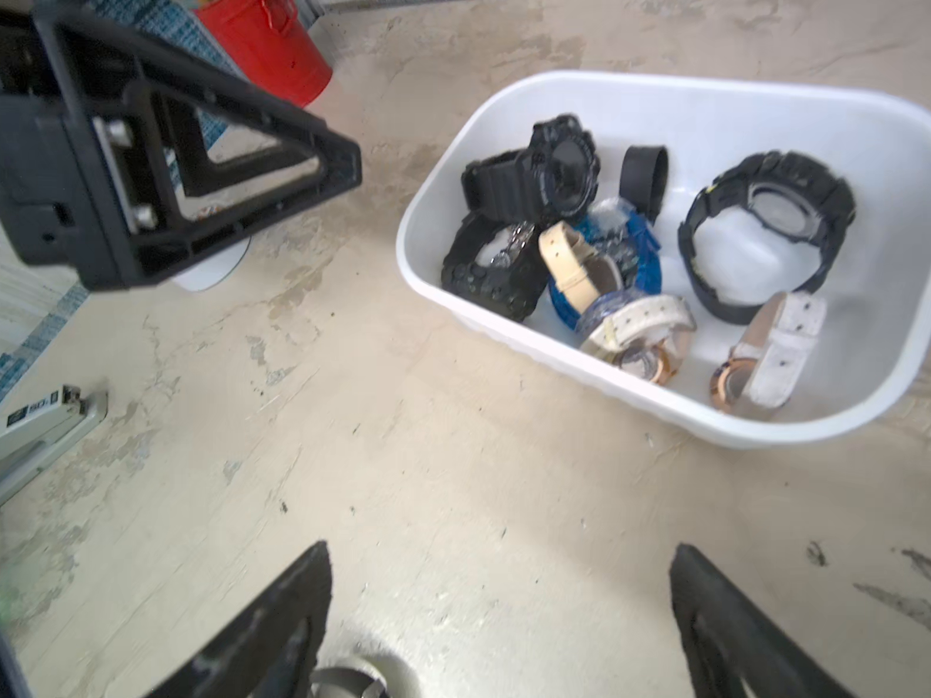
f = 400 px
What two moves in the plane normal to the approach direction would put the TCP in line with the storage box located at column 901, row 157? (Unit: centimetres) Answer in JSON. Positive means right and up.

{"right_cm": 17.6, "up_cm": 8.1}

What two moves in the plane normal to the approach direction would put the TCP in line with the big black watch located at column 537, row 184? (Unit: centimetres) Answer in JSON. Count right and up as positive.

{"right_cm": 1.7, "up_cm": 6.7}

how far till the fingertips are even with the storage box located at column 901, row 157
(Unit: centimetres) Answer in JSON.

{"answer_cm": 13.1}

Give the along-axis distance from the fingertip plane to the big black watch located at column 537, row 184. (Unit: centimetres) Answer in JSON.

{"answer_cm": 16.2}

